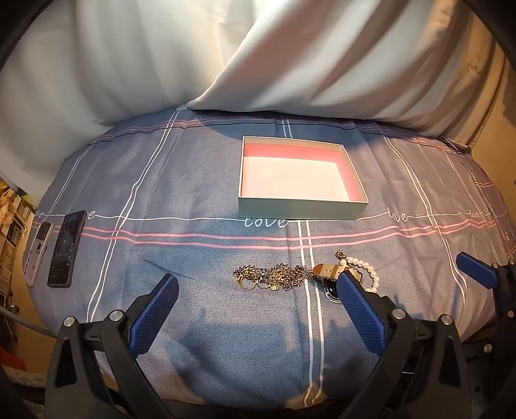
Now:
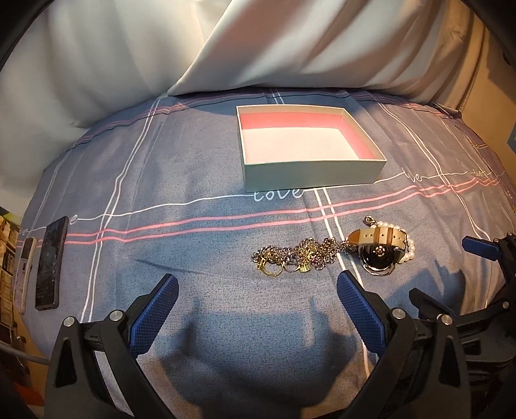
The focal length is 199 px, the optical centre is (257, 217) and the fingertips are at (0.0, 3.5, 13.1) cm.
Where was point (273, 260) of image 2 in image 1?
[249, 277]
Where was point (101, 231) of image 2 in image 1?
[116, 231]
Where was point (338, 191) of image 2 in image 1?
[318, 225]
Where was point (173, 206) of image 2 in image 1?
[178, 220]
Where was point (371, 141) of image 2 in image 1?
[359, 182]
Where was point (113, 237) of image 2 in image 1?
[125, 237]
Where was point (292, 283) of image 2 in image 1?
[260, 297]
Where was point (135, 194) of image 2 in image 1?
[148, 204]
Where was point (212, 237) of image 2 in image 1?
[205, 251]
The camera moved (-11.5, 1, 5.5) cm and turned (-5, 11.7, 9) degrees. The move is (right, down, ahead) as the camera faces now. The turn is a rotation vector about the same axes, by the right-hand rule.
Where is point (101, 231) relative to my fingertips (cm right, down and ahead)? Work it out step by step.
Match in image 1: (116, 231)
Lens distortion: significant, but it mostly cancels in the depth
Corrected for the turn = (116, 231) rotated by (5, -11.7, -9) degrees = (49, 244)
Parallax in x = 49 − 101 = -52 px
Pixels from centre = 49 − 257 = -208 px
Depth = (focal length × move right − pixels from centre × move ahead) ÷ parallax = (199 × (-11.5) − (-208) × 5.5) ÷ (-52) = (-2288.5 − (-1144)) ÷ (-52) = -1144.5 ÷ (-52) = 22.0 cm
Right of the camera ≈ -22.4 cm
Down from the camera ≈ 2.1 cm
From the fingertips = (right, down, depth) − fingertips = (-22.4, 2.1, 22.0) − (0.0, 3.5, 13.1) = (-22.4, -1.4, 8.9) cm
Between the fingers? no
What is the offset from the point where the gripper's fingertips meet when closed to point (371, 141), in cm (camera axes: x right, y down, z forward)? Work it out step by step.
Match in image 1: (359, 182)
Lens distortion: too large to triangulate
Estimated depth ≈ 25.6 cm
Right of the camera ≈ 17.7 cm
Down from the camera ≈ -11.7 cm
From the fingertips = (right, down, depth) − fingertips = (17.7, -11.7, 25.6) − (0.0, 3.5, 13.1) = (17.7, -15.2, 12.5) cm
Between the fingers? no
